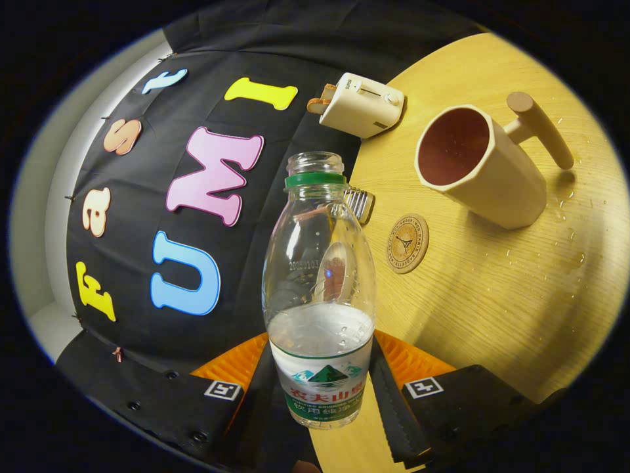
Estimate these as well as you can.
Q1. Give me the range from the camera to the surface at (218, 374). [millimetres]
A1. 77 mm

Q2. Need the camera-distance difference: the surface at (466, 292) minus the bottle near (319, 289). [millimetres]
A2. 85 mm

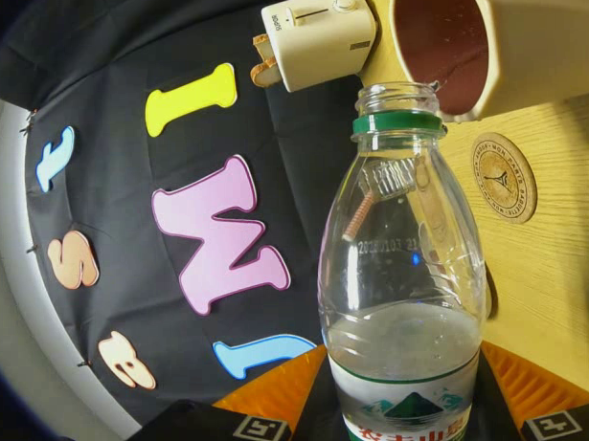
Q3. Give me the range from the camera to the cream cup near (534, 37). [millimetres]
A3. 64 mm

